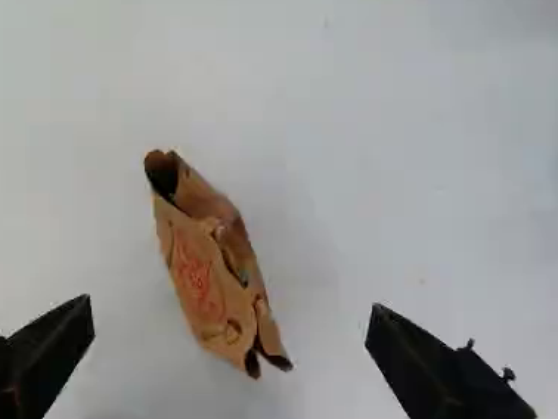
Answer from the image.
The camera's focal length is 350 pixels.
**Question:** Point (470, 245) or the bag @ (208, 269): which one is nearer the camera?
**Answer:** bag @ (208, 269)

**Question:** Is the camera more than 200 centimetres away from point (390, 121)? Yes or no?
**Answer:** no

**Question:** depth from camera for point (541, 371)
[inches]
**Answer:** 36.2

